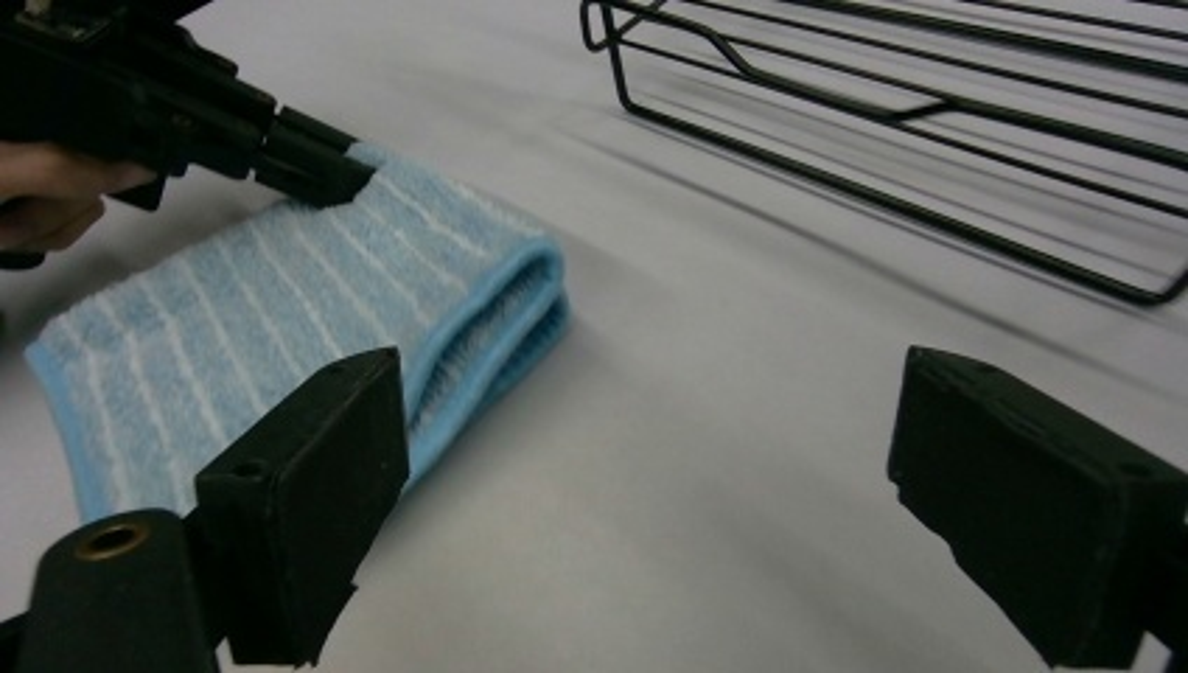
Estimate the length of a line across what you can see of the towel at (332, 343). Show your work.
Physical size ≈ 15.2 cm
Edges: (77, 490), (536, 227)
Apparent size = √((536 - 77)² + (490 - 227)²) = 529 px
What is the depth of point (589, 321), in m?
0.203
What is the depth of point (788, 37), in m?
0.277
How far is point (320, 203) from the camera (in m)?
0.241
